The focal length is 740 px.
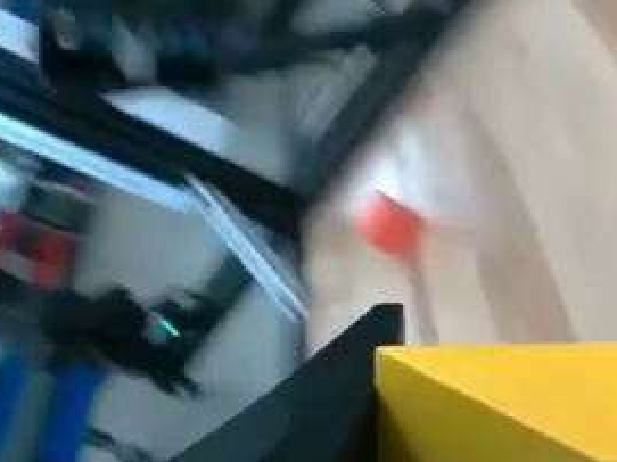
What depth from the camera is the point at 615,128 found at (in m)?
0.353

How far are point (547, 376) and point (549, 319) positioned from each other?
288 mm

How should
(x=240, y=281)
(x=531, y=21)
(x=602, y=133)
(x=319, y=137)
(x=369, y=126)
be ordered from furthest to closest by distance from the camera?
(x=240, y=281), (x=319, y=137), (x=369, y=126), (x=531, y=21), (x=602, y=133)

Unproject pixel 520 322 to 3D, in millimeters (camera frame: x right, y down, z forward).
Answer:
(108, 47, 366)

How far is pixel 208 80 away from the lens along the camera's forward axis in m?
0.602

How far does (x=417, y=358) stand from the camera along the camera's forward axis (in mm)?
80

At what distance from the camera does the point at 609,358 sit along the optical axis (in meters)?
0.079

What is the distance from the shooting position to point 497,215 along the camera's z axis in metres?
0.420

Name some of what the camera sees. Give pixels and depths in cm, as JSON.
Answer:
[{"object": "yellow block", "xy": [554, 444], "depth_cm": 6.6}]

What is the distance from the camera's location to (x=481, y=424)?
0.072 metres

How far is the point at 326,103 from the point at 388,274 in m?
0.265

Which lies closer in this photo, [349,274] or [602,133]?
[602,133]

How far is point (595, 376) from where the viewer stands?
0.248 feet

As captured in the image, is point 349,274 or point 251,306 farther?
point 251,306

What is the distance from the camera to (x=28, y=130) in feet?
2.054

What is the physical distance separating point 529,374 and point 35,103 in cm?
59.6

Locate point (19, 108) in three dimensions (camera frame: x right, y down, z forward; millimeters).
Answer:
(-218, -95, 615)

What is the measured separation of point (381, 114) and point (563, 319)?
1.071 ft
